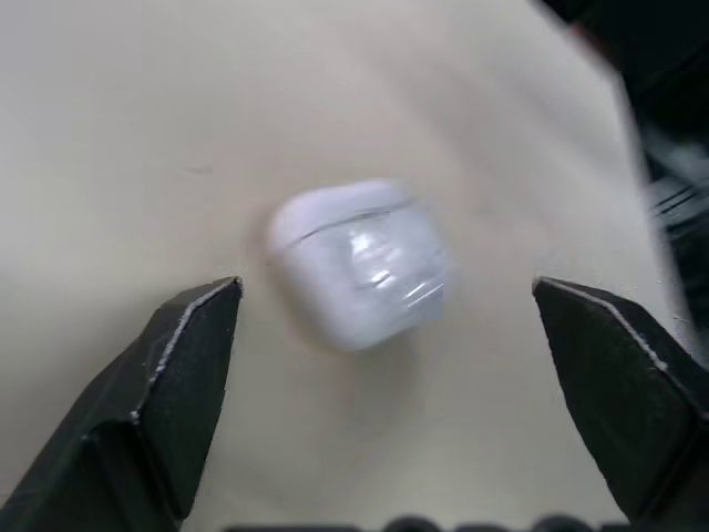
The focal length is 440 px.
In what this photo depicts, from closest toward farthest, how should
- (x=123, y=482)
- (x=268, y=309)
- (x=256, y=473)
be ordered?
1. (x=123, y=482)
2. (x=256, y=473)
3. (x=268, y=309)

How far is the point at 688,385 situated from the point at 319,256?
74 millimetres

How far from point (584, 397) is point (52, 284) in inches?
3.89

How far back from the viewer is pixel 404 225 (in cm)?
12.1

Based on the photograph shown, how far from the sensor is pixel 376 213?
0.118 metres

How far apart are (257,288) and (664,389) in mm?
78

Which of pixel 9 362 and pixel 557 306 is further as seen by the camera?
pixel 557 306

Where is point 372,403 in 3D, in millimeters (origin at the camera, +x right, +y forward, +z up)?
(4, 100, -32)

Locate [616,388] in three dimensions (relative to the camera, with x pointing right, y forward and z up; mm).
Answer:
(43, 71, -20)

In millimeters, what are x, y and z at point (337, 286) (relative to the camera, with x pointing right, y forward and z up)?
(-5, 105, -5)

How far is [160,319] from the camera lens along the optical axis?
7.4cm

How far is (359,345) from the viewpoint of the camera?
105 millimetres

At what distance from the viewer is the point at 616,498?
70 mm

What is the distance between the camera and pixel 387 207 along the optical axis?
0.121 meters

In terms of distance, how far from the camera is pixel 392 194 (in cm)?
12.7

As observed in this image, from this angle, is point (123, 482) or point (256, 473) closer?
point (123, 482)

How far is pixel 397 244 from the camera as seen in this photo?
4.56 inches

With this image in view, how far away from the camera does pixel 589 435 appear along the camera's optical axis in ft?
0.254

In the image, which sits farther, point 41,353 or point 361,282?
point 361,282

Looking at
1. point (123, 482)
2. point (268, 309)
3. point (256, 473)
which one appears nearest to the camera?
point (123, 482)

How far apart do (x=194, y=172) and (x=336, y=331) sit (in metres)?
0.052

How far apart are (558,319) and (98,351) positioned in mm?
88

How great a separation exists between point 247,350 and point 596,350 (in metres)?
0.068
